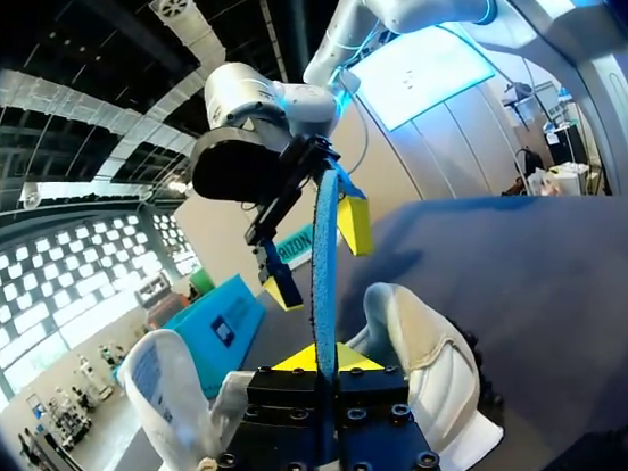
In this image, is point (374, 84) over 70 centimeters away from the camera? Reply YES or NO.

YES

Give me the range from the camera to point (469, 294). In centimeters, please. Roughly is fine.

Roughly 23 centimeters

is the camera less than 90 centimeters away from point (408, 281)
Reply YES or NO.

YES

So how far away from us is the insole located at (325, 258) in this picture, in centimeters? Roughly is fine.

Roughly 9 centimeters

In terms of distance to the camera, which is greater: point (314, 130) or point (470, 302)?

Point (314, 130)

